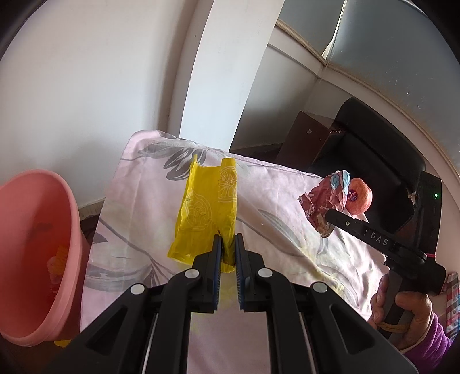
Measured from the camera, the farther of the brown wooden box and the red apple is the brown wooden box.
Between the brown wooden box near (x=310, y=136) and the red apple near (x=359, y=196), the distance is 505 millimeters.
